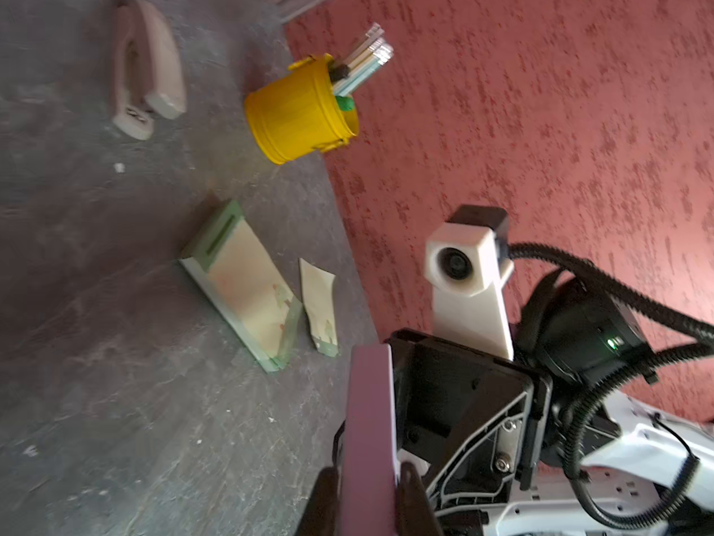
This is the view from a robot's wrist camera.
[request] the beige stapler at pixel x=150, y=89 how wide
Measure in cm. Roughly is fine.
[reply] 5 cm
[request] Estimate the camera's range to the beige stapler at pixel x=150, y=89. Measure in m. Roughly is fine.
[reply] 0.28 m
